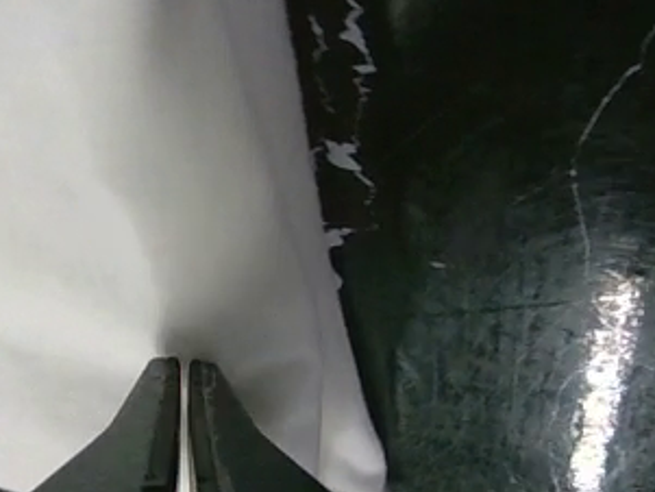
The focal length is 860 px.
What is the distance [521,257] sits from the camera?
13.4cm

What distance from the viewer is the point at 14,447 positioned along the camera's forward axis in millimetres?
190

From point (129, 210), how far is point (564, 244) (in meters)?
0.065

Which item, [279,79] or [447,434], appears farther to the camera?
[447,434]

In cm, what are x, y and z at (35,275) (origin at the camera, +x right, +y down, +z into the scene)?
(-5.3, 0.5, 14.9)

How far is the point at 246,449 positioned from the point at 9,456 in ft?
0.385

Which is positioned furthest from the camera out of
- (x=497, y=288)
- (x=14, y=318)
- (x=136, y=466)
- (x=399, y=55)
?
(x=14, y=318)

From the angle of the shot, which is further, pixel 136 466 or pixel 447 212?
pixel 447 212

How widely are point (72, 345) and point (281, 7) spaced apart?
0.258ft

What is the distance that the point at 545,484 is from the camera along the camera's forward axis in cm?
16.8

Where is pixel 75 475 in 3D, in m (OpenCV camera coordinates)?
(-0.027, 0.025, 0.088)

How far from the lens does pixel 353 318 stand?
0.510ft

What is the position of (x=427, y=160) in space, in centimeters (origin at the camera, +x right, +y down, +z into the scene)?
(1.4, -1.2, 12.7)

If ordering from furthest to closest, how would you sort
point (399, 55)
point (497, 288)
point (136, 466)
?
point (497, 288) > point (399, 55) > point (136, 466)

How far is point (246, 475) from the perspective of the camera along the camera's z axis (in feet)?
0.296

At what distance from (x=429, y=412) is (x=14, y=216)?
0.085 metres

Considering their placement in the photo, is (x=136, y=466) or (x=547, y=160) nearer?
(x=136, y=466)

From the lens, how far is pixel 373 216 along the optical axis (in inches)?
5.42

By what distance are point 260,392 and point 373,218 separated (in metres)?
0.040

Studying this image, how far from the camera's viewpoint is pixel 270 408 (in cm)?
15.8

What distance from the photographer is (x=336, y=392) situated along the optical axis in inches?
6.41

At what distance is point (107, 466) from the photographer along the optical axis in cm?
9.1
